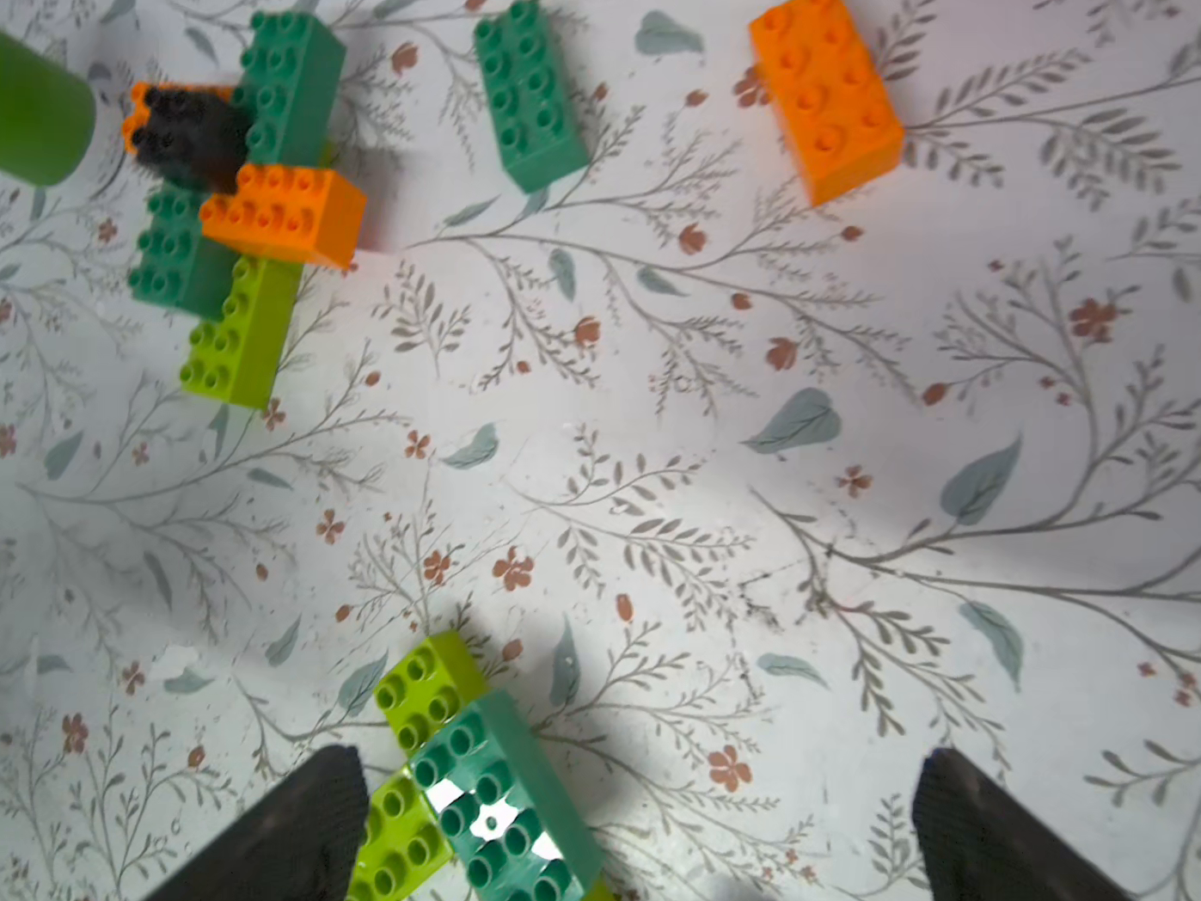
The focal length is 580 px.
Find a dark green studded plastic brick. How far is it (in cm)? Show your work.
Pixel: (536, 128)
Edges: (489, 106), (567, 84)
Span in pixels = √((567 - 489)² + (106 - 84)²) = 81 px
Real span ≈ 3.4 cm
Distance = focal length · real span / span in pixels = 580 · 3.4 / 81 = 24.3 cm
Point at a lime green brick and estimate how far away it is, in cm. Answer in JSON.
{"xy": [432, 683], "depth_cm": 21.6}
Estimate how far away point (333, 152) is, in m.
0.29
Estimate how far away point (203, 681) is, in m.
0.27
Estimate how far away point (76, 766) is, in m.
0.29
